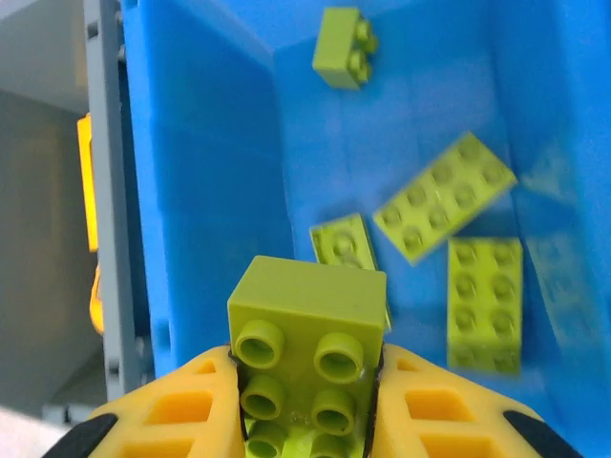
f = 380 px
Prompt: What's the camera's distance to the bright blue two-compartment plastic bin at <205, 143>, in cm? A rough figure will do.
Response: 17 cm

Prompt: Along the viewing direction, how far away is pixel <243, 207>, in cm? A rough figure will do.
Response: 19 cm

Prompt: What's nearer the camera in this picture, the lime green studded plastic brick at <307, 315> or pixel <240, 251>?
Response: the lime green studded plastic brick at <307, 315>

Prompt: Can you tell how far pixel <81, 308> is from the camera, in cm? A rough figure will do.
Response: 28 cm

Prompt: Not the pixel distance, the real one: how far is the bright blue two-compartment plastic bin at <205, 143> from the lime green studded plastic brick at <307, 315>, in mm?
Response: 121 mm

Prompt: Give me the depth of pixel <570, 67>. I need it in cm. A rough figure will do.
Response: 9 cm

